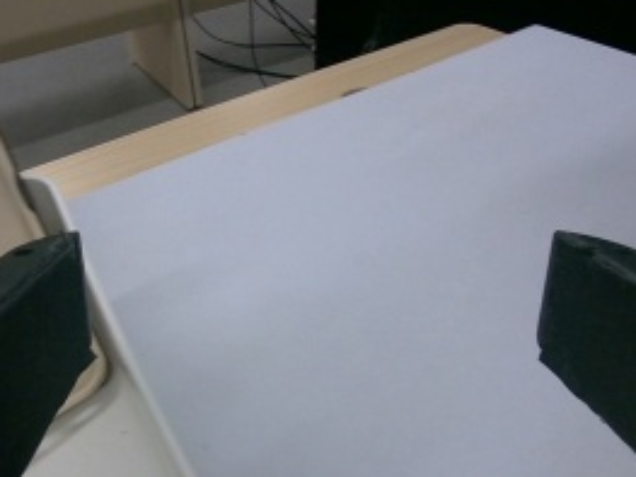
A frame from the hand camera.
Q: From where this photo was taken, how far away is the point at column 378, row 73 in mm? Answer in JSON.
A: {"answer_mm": 579}
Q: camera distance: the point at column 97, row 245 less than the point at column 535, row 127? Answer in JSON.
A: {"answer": true}
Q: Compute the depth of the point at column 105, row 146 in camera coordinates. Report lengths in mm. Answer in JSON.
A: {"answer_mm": 472}
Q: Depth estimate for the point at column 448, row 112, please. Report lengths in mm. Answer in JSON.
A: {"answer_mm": 473}
